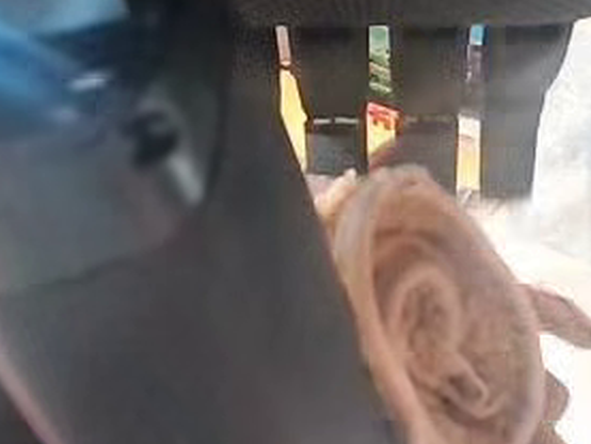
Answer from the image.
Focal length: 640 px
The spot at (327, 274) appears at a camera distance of 8 centimeters.
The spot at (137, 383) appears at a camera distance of 7 centimeters.
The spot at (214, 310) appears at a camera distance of 6 centimeters.
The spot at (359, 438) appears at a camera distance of 8 centimeters.
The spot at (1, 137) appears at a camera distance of 5 centimeters.
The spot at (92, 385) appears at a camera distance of 7 centimeters.
